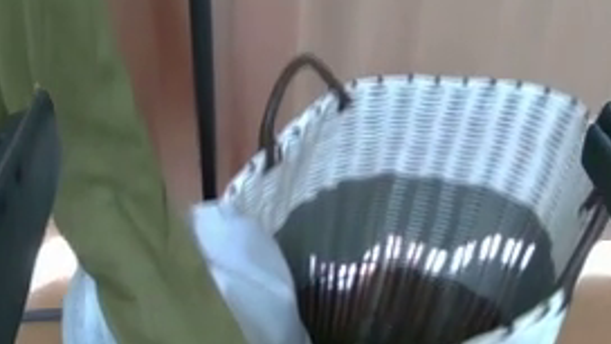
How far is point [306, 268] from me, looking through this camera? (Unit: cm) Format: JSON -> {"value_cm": 97.5}
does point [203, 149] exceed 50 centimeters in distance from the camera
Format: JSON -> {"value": true}
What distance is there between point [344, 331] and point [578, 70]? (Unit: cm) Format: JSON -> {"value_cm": 50.2}
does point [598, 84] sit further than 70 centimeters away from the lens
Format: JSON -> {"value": true}
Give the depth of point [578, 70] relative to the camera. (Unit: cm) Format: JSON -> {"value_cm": 106.3}
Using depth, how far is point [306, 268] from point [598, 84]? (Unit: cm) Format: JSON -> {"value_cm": 50.4}
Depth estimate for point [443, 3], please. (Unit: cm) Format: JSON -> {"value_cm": 97.4}
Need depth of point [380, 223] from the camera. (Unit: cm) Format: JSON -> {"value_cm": 100.3}
